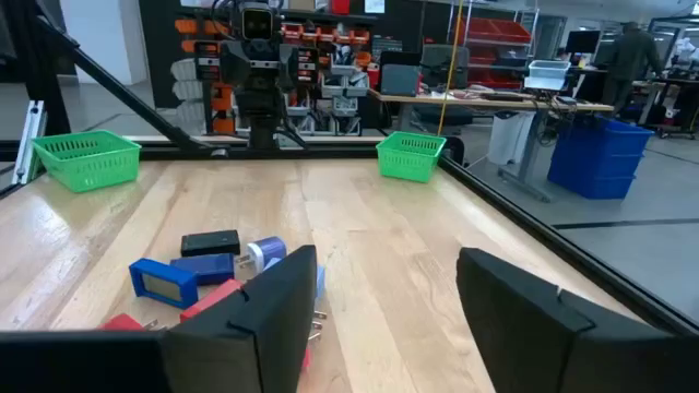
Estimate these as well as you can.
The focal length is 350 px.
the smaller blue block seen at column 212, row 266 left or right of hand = left
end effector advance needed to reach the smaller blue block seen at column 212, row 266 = 21.0cm
